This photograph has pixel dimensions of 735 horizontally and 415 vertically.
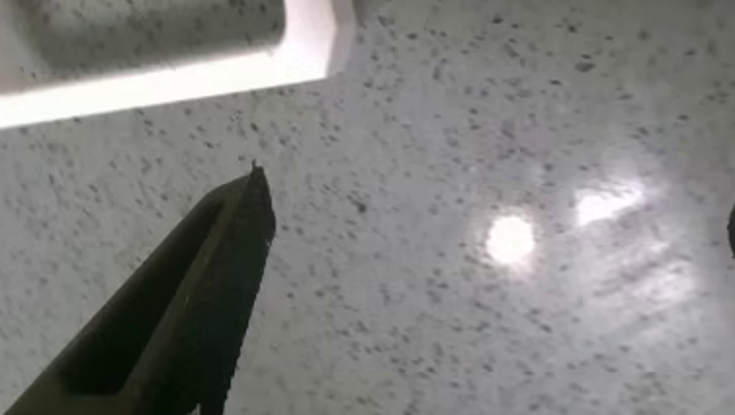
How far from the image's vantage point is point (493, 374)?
10.04 inches

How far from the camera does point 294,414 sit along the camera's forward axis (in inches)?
11.70

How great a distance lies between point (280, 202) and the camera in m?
0.259

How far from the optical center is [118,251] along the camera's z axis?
29.6cm

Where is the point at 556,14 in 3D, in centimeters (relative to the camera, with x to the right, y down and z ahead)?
(6.1, -6.2, 20.1)

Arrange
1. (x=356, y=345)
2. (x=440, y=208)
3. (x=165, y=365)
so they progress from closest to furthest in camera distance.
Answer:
(x=165, y=365)
(x=440, y=208)
(x=356, y=345)

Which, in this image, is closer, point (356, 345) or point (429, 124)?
point (429, 124)

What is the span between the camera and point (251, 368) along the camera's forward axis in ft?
0.971

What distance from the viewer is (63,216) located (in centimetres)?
29.8

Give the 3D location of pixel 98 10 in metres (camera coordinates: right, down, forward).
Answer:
(-0.099, -0.074, 0.256)

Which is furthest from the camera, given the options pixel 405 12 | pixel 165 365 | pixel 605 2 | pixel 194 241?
pixel 405 12

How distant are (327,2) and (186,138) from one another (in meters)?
0.105

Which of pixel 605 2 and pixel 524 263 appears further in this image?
pixel 524 263

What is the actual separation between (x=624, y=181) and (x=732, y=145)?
36 millimetres

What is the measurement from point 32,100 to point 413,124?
127mm

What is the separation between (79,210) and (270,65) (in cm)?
14.6

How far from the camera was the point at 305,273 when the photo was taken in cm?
26.7

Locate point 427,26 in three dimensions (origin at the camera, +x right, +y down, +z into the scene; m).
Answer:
(0.021, -0.061, 0.216)

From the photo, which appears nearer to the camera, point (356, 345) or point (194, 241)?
point (194, 241)

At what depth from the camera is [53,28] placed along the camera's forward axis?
0.871 feet

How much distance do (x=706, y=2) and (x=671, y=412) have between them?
0.502 feet

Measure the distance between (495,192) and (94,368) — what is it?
166 mm

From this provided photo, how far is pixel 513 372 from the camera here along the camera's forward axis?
0.252 meters
